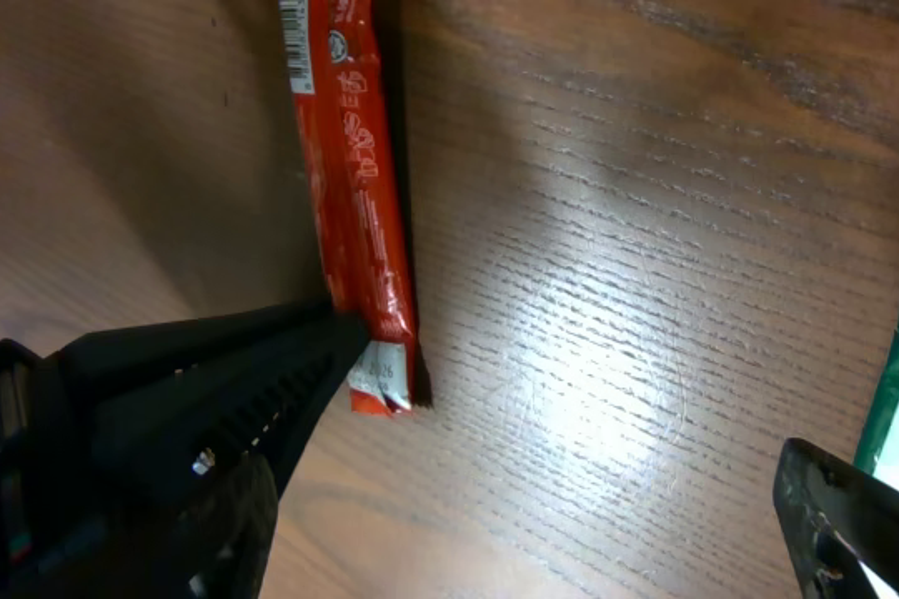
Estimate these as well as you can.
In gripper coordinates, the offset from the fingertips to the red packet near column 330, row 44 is two inches to the left, three inches up and four inches forward.
